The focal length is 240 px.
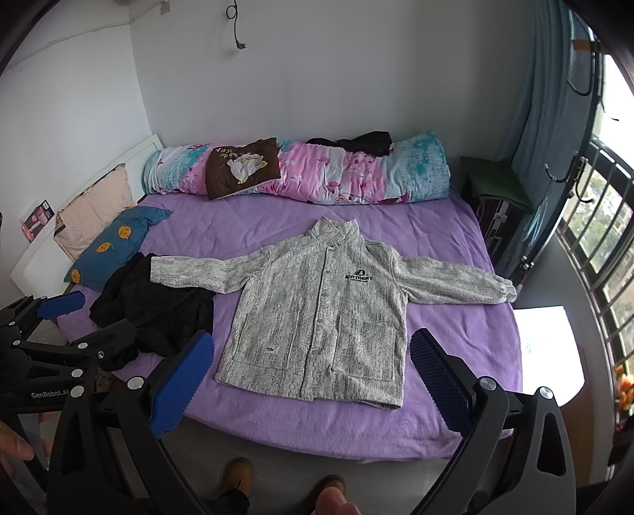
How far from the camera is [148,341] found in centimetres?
58.9

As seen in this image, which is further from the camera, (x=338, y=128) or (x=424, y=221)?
(x=338, y=128)

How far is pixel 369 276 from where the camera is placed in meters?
0.852

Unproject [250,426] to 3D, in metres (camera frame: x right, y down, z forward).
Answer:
(-0.180, 0.453, 0.561)

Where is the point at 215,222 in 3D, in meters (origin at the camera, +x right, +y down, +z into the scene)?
(-0.499, -0.218, 1.147)

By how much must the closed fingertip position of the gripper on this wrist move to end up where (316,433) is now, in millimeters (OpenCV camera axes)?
(3, 411, 412)

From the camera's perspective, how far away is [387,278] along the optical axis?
0.827 metres

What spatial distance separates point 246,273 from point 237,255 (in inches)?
5.90

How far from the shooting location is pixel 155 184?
1.330 m

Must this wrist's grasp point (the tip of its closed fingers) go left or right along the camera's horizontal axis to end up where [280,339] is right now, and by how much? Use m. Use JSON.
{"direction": "left", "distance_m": 0.105}

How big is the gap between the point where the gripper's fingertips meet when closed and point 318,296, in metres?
0.690

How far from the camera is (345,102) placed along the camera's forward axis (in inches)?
46.48

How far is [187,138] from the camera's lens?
147.1 centimetres

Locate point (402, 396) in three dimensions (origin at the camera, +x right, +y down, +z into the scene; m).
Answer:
(0.233, 0.345, 0.548)

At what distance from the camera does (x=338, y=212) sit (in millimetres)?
1147

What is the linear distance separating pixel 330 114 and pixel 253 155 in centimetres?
51.9

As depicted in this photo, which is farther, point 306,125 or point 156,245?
point 306,125

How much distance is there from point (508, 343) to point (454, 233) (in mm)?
556

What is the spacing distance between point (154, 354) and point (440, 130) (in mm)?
1790

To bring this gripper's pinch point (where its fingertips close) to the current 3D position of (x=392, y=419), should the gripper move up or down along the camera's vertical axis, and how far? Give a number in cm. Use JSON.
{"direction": "down", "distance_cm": 37.2}

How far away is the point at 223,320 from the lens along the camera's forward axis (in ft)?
2.509

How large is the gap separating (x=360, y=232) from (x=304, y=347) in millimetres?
567

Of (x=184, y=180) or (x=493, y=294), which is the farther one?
(x=184, y=180)

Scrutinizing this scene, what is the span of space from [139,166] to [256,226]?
3.775 feet

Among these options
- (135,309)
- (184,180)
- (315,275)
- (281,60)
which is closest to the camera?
(135,309)

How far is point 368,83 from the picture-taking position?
1065 millimetres

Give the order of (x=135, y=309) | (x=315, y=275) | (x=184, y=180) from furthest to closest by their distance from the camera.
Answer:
(x=184, y=180) > (x=315, y=275) > (x=135, y=309)
